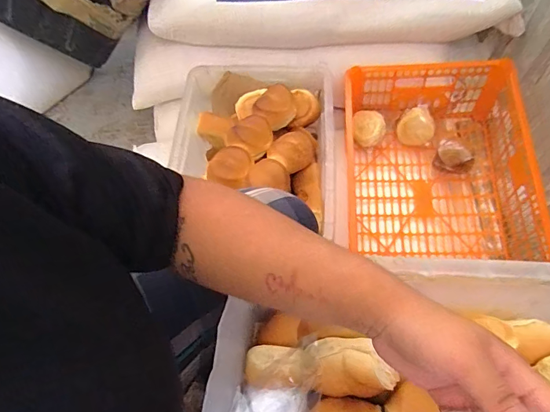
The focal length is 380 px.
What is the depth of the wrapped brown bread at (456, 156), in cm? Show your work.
Edge pixels: (433, 159), (474, 158)
True span ≈ 8.2 cm
Span in pixels = sqrt((474 - 433)^2 + (159 - 158)^2) = 41 px
Depth = focal length * true span / span in pixels = 380 * 8.2 / 41 = 76.0 cm
